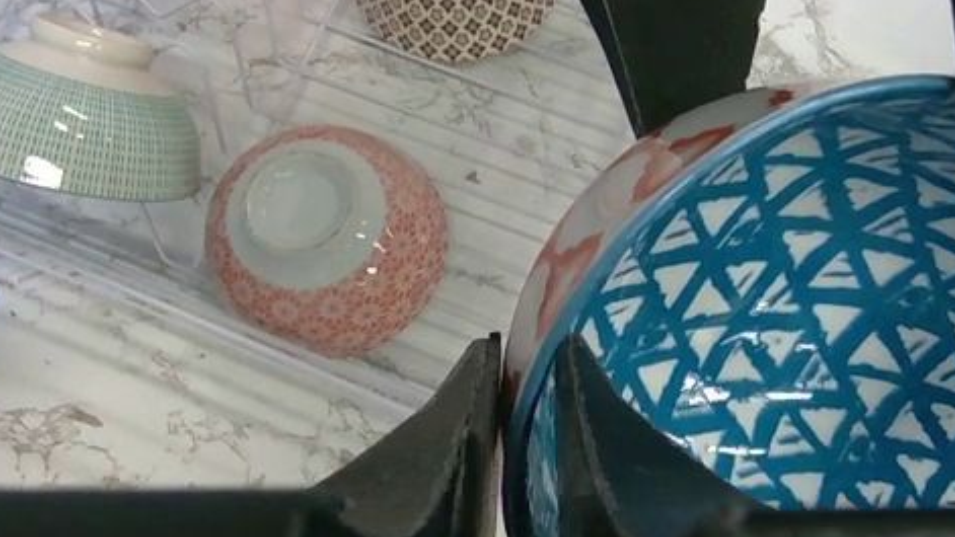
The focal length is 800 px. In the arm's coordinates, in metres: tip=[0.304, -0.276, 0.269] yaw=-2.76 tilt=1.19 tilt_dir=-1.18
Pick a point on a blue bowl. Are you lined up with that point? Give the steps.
Blue bowl: at (805, 313)
Going straight down, the gripper lands at: (527, 353)
Offset right in the picture: about 0.063 m
Offset up in the picture: about 0.015 m
Picture right, in the arm's axes = (cos(yaw), sin(yaw)) = (cos(-2.76), sin(-2.76)) = (-0.928, -0.372)
Picture up, in the arm's axes = (-sin(yaw), cos(yaw)) = (0.372, -0.928)
Move = offset right * picture right + offset up * picture up = 0.063 * (-0.928, -0.372) + 0.015 * (0.372, -0.928) = (-0.053, -0.037) m
Target = tip + move = (0.304, -0.276) + (-0.053, -0.037) = (0.251, -0.313) m
Distance to move = sqrt((-0.053)^2 + (-0.037)^2) = 0.065 m
Lined up (within 0.02 m)? 0.065 >= 0.02, so no
